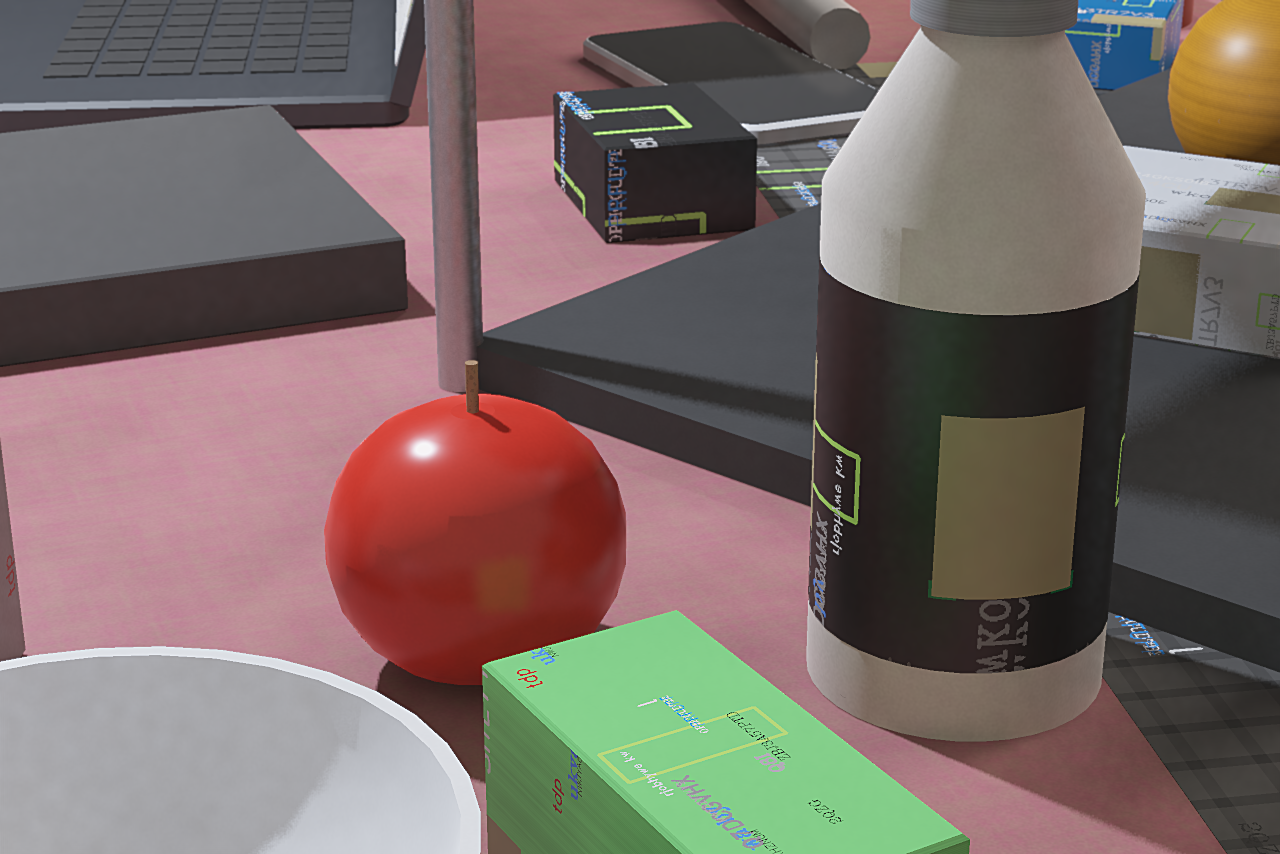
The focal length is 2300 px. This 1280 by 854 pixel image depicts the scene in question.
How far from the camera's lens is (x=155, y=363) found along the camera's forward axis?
622 millimetres

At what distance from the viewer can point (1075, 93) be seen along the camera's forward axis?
410mm

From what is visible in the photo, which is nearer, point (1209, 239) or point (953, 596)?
point (953, 596)

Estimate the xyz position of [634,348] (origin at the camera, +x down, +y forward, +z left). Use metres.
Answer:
(-0.020, 0.599, 0.001)

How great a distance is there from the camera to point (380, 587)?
0.437m

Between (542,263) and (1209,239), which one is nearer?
(1209,239)

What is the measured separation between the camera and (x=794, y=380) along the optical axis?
22.80 inches

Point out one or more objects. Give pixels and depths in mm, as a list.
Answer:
- phone [740,78]: 864 mm

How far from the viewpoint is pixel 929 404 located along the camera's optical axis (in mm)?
417

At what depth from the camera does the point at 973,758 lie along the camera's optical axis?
437 millimetres

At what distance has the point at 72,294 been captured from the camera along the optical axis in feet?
2.031

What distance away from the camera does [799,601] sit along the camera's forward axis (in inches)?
19.51

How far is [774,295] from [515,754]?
0.919 ft

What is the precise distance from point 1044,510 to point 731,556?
107 millimetres

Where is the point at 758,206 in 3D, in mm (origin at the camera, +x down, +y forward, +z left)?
(-72, 749, -39)

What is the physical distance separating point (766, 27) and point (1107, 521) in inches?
22.35

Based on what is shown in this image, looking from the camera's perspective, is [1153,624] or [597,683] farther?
[1153,624]

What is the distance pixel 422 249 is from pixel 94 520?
0.661ft
